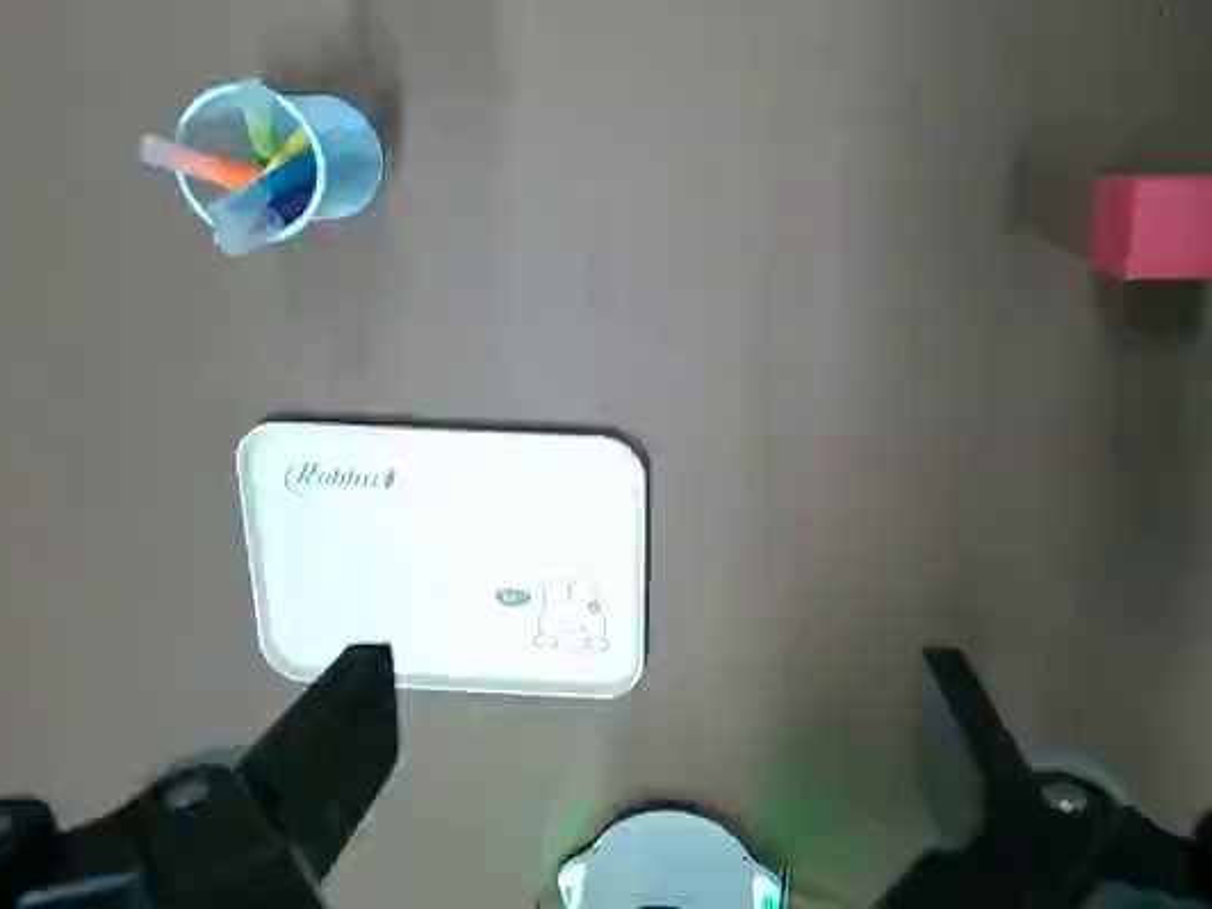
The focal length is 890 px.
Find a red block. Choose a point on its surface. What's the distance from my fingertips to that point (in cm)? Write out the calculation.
Where the fingertips would meet: pixel (661, 661), depth ≈ 15.6 cm
Red block: pixel (1163, 226), depth ≈ 53.2 cm
Ahead = object depth - fingertip depth = 53.2 - 15.6 = 37.6 cm
Right of the fingertips ≈ 28.4 cm
Down from the fingertips ≈ -14.0 cm
Distance = √(ahead² + right² + down²) = √(37.6² + 28.4² + (-14.0)²) = 49.2 cm
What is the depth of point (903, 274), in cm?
60.8
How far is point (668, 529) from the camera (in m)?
0.667
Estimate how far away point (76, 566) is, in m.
0.694
